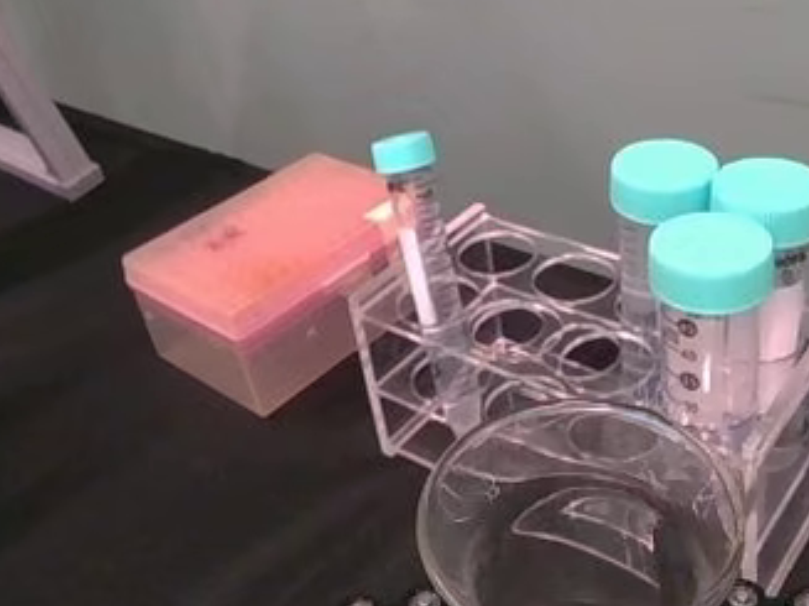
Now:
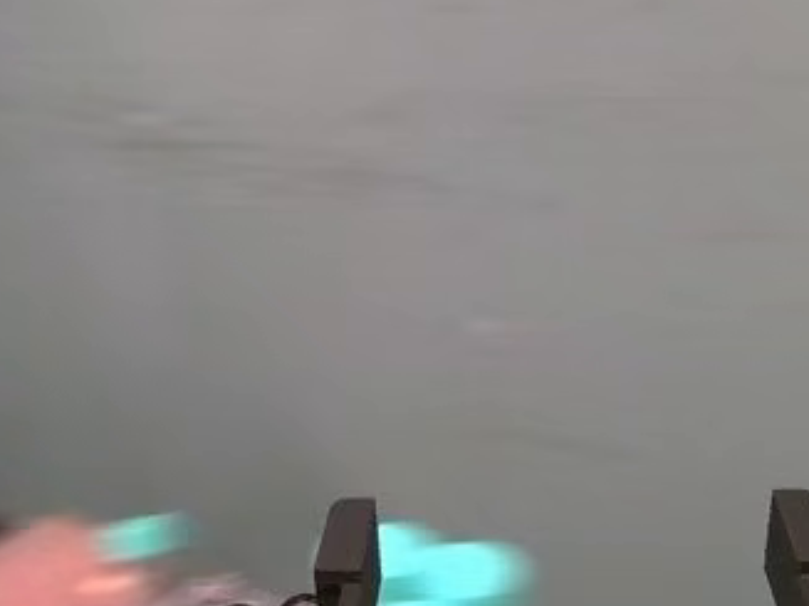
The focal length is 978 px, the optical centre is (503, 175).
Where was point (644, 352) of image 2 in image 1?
out of view
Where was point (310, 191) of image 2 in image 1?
out of view
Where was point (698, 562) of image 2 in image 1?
out of view
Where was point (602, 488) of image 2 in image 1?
out of view
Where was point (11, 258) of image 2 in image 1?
out of view
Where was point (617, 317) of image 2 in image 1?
out of view
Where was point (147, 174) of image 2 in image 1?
out of view
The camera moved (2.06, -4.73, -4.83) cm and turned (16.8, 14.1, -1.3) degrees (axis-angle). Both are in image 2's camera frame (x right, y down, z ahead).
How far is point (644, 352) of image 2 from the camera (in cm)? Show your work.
In image 1: out of view, so can't triangulate
Estimated depth ~ 68.8 cm
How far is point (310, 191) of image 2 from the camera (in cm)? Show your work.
In image 1: out of view, so can't triangulate
Estimated depth ~ 77.4 cm
